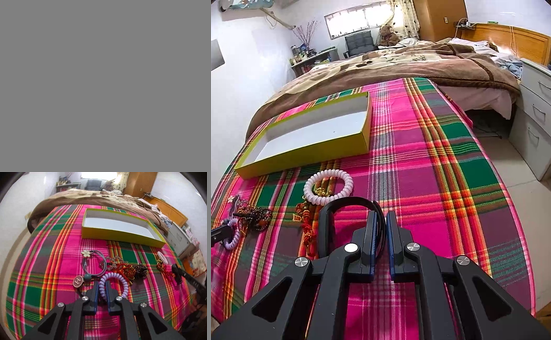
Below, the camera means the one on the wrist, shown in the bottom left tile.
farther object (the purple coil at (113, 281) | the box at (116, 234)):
the box
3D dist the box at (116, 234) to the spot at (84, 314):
17 cm
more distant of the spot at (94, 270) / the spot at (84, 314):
the spot at (94, 270)
